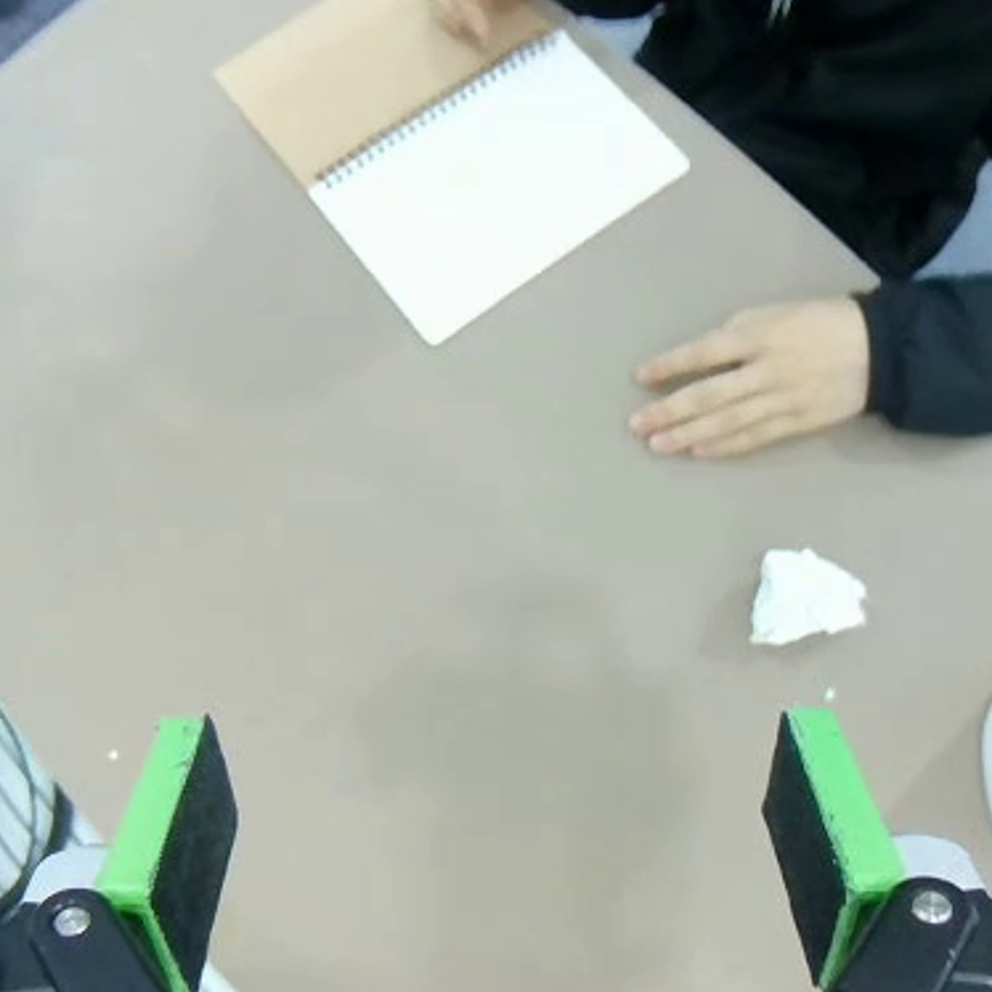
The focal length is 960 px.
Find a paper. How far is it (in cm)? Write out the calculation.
Position in the image: (810, 598)
Opposite edges: (808, 550), (808, 637)
Apparent size = 637 − 550 = 87 px
Actual size ≈ 5.1 cm
Distance = focal length × actual size / apparent size = 960 × 5.1 / 87 = 56.3 cm
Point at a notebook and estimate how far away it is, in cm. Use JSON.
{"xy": [457, 160], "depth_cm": 59.9}
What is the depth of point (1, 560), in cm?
53.9
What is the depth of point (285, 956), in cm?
50.3
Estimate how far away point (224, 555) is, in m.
0.546
